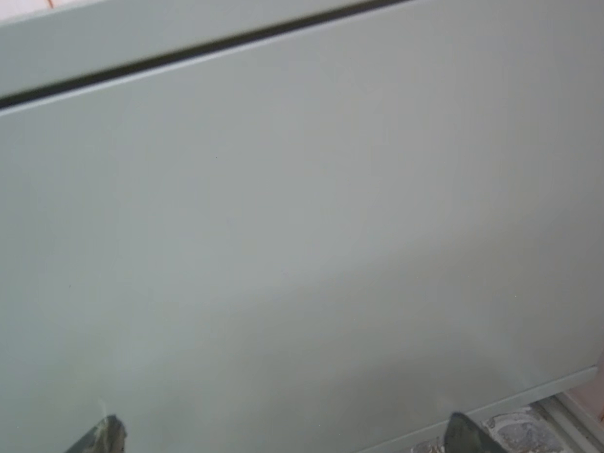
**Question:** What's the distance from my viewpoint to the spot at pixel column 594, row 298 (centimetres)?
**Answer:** 26.8 centimetres.

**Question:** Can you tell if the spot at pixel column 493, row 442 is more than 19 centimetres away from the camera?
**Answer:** No.

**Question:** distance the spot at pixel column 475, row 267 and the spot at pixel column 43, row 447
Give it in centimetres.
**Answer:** 29.7 centimetres.

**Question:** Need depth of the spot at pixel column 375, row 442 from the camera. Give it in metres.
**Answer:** 0.289 metres.

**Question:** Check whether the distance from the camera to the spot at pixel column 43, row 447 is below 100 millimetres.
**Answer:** No.

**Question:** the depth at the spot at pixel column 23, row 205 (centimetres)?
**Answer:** 13.0 centimetres.

